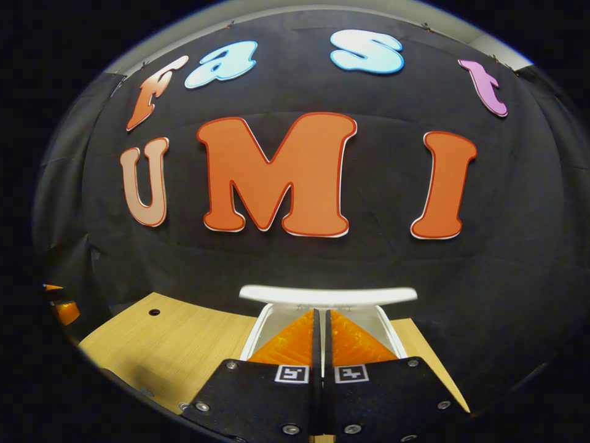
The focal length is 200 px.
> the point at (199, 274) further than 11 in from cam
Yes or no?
Yes.
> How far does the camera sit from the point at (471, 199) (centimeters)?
33
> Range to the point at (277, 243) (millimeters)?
428
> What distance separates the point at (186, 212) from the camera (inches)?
17
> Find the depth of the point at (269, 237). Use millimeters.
427
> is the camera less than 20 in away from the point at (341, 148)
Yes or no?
Yes.
